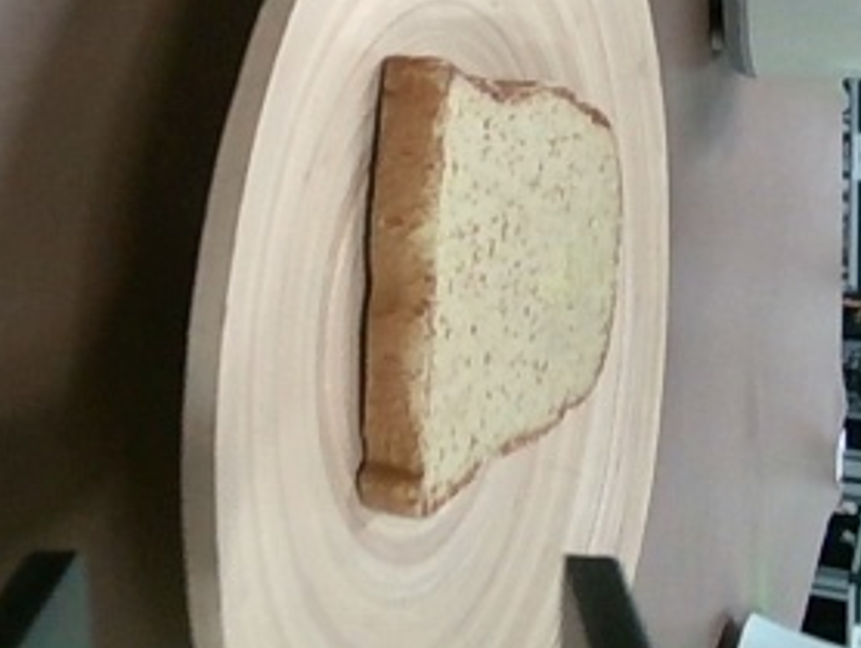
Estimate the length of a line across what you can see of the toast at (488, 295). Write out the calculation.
Actual size ≈ 10.9 cm
Edges: (476, 474), (504, 81)
Size in pixels = √((504 - 476)² + (474 - 81)²) = 394 px
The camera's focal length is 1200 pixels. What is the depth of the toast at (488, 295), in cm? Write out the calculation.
Distance from the camera = focal length · actual size / size in pixels = 1200 · 10.9 / 394 = 33.2 cm
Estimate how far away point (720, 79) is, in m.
0.770
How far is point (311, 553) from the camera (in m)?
0.282
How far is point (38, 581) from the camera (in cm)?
14.6
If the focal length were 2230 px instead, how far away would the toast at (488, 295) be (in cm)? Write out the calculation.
Distance from the camera = focal length · actual size / size in pixels = 2230 · 10.9 / 394 = 61.7 cm
